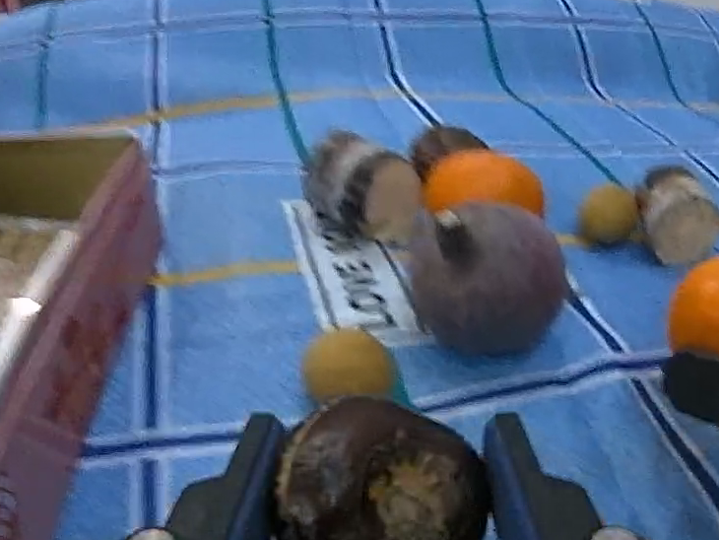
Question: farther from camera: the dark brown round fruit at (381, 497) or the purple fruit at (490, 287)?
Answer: purple fruit

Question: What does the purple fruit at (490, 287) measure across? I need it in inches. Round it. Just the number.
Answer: 2

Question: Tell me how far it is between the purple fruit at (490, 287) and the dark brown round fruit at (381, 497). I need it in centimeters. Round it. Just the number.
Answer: 9

